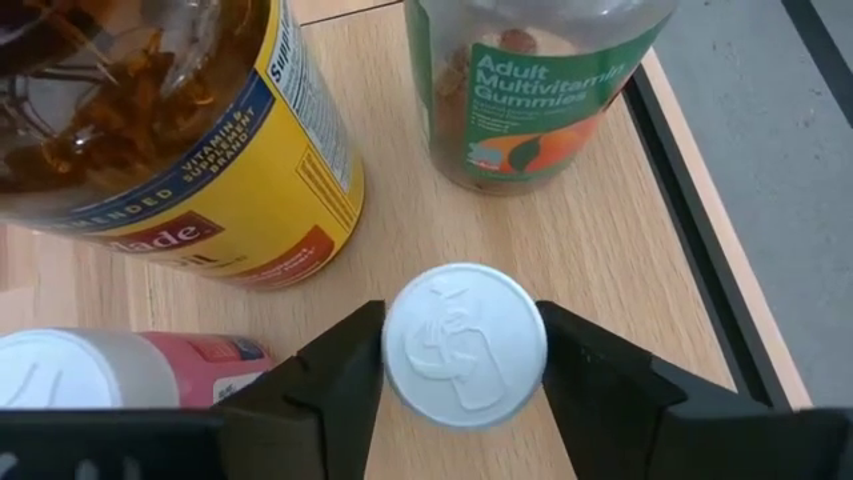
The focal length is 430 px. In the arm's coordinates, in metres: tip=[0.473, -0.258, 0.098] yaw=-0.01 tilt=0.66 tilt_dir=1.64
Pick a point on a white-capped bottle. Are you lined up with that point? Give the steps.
White-capped bottle: at (464, 343)
Where the gripper would land if lowered straight down: (466, 316)
Offset right in the image ≈ -0.001 m
Offset up in the image ≈ -0.008 m
Image right, in the arm's axes = (cos(yaw), sin(yaw)) = (cos(-0.01), sin(-0.01)) = (1.000, -0.010)
Image up, in the arm's axes = (-sin(yaw), cos(yaw)) = (0.010, 1.000)
Move = offset right × image right + offset up × image up = -0.001 × (1.000, -0.010) + (-0.008) × (0.010, 1.000) = (-0.001, -0.008) m
Goal = tip + move = (0.473, -0.258) + (-0.001, -0.008) = (0.472, -0.266) m
Length of the move = √((-0.001)² + (-0.008)²) = 0.008 m
Lined up (within 0.02 m)? 0.008 < 0.02, so yes
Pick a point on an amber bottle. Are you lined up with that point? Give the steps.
Amber bottle: at (161, 134)
Where the gripper would land if lowered straight down: (466, 316)
Offset right in the image ≈ -0.048 m
Offset up in the image ≈ 0.022 m
Image right, in the arm's axes = (cos(yaw), sin(yaw)) = (cos(-0.01), sin(-0.01)) = (1.000, -0.010)
Image up, in the arm's axes = (-sin(yaw), cos(yaw)) = (0.010, 1.000)
Move = offset right × image right + offset up × image up = -0.048 × (1.000, -0.010) + 0.022 × (0.010, 1.000) = (-0.048, 0.022) m
Goal = tip + move = (0.473, -0.258) + (-0.048, 0.022) = (0.425, -0.236) m
Length of the move = √((-0.048)² + 0.022²) = 0.053 m
Lined up (within 0.02 m)? 0.053 ≥ 0.02, so no
